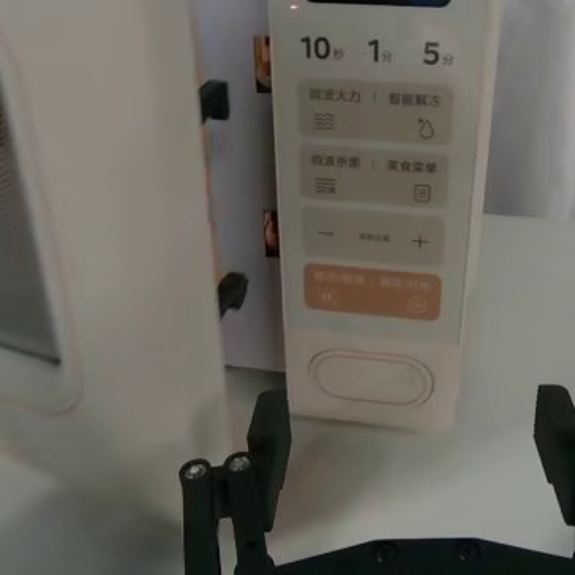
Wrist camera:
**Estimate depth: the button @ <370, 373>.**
28.4 centimetres

